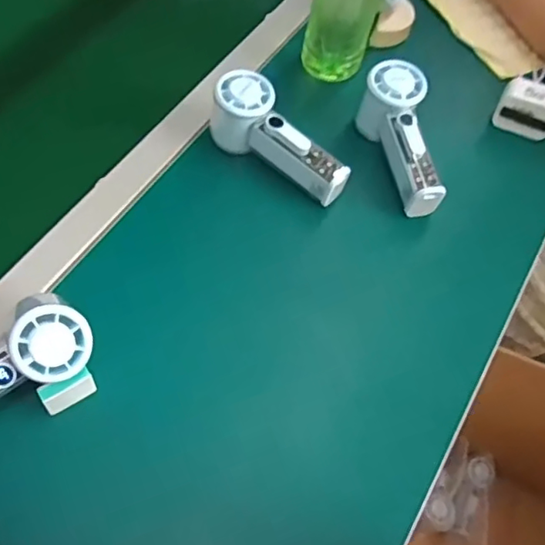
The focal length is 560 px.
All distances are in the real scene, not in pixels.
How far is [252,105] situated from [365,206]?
143 millimetres

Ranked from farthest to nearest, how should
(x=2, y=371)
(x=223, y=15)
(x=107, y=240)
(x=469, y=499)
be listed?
1. (x=469, y=499)
2. (x=223, y=15)
3. (x=107, y=240)
4. (x=2, y=371)

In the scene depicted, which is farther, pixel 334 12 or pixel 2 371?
pixel 334 12

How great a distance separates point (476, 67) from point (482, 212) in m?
0.211

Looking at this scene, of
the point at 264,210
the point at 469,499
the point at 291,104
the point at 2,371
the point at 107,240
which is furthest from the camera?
the point at 469,499

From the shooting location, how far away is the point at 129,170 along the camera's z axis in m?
0.556

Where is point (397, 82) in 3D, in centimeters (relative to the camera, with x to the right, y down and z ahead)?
(11.6, -17.8, 58.2)

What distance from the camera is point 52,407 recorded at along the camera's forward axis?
402 mm

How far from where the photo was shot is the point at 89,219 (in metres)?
0.515

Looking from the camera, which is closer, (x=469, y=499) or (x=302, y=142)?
(x=302, y=142)

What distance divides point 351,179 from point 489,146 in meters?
0.166

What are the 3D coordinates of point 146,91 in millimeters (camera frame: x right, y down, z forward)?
(-146, -203, 656)

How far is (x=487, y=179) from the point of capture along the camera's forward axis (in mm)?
609

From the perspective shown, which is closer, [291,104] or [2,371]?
[2,371]

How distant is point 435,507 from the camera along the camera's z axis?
1.029m

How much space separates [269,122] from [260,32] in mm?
196

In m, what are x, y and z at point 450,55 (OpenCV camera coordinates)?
(0.201, -0.246, 0.712)

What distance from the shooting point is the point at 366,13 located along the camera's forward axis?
61.3 centimetres

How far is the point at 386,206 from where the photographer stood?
0.571 m

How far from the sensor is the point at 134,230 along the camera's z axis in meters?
0.524

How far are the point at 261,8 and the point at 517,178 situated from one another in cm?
37.3

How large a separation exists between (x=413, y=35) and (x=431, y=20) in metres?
0.034

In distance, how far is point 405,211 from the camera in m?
0.562
